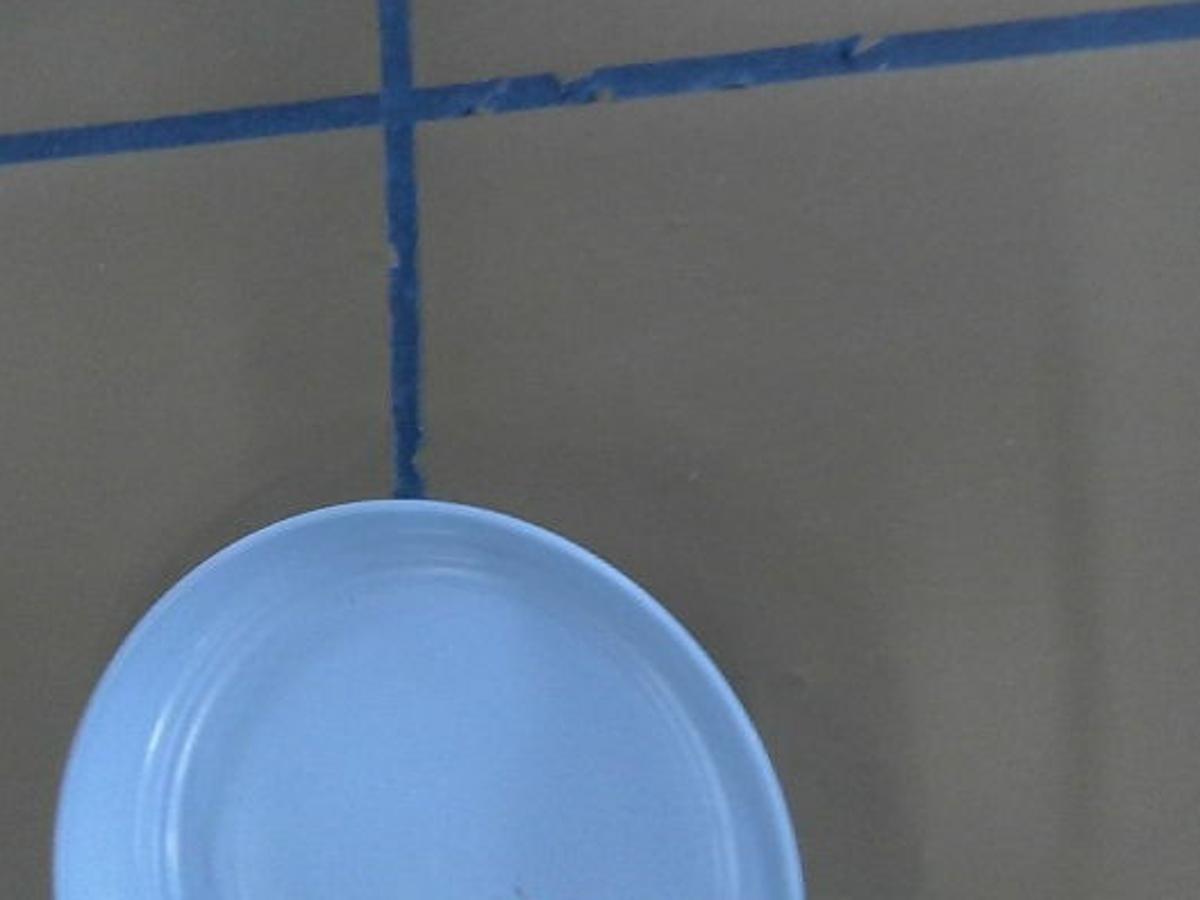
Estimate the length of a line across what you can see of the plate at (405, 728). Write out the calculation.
Actual size ≈ 18.4 cm
Edges: (80, 727), (753, 727)
Size in the image = 753 - 80 = 673 px
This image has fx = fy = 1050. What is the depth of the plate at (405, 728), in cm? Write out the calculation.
Depth = focal length · actual size / size in the image = 1050 · 18.4 / 673 = 28.7 cm
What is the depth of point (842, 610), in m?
0.277
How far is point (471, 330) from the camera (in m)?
0.300
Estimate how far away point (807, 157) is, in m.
0.284
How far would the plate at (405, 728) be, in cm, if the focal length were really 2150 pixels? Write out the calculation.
Depth = focal length · actual size / size in the image = 2150 · 18.4 / 673 = 58.8 cm
